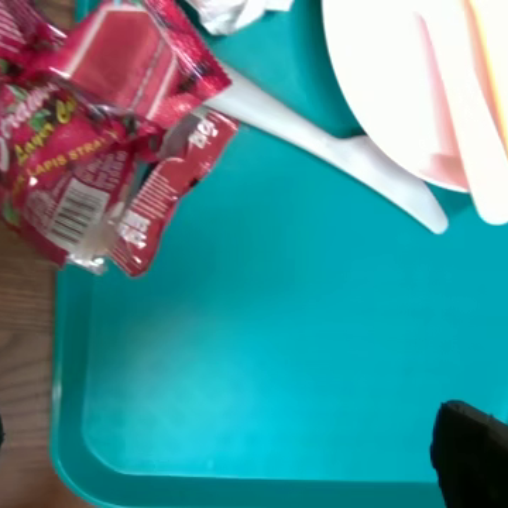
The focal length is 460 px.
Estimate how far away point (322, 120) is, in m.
0.23
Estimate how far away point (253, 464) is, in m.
0.28
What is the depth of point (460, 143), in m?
0.21
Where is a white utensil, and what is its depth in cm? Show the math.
Position in the image: (484, 155)
Opposite edges: (451, 116), (487, 105)
Apparent size = sqrt((487 - 451)^2 + (116 - 105)^2) = 38 px
Actual size ≈ 1.7 cm
Distance = focal length * actual size / apparent size = 460 * 1.7 / 38 = 20.6 cm
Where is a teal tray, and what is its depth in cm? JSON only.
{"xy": [261, 366], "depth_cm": 26.4}
